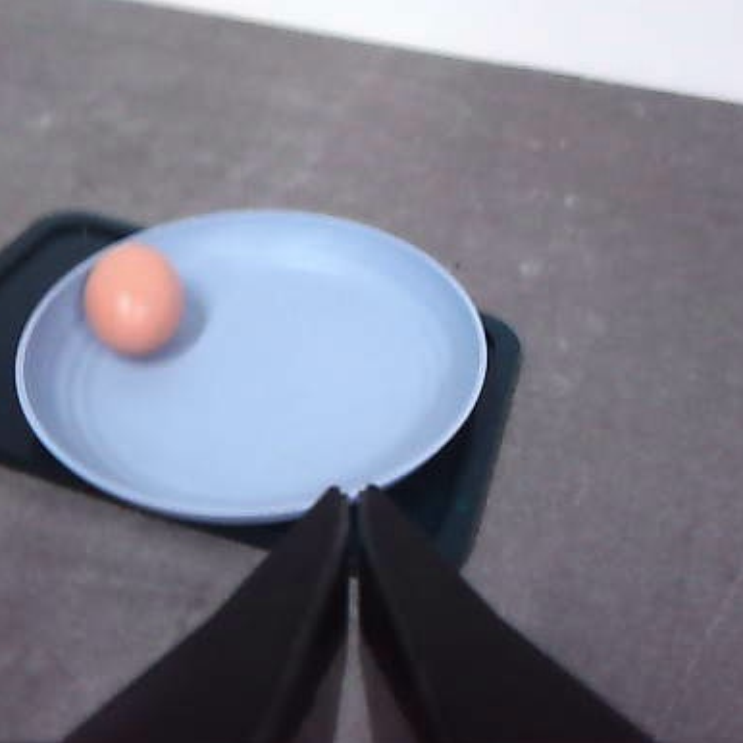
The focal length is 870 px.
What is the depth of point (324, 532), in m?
0.106
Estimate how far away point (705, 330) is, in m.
0.459
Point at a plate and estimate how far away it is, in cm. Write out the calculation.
Position in the image: (322, 364)
Edges: (16, 366), (486, 366)
Span in the image = 486 - 16 = 470 px
Actual span ≈ 19.5 cm
Distance = focal length × actual span / span in the image = 870 × 19.5 / 470 = 36.1 cm
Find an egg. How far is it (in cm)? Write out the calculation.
Position in the image: (133, 291)
Edges: (109, 348), (157, 253)
Span in the image = √((157 - 109)² + (348 - 253)²) = 106 px
Actual span ≈ 4.9 cm
Distance = focal length × actual span / span in the image = 870 × 4.9 / 106 = 40.2 cm
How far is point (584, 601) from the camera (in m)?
0.325
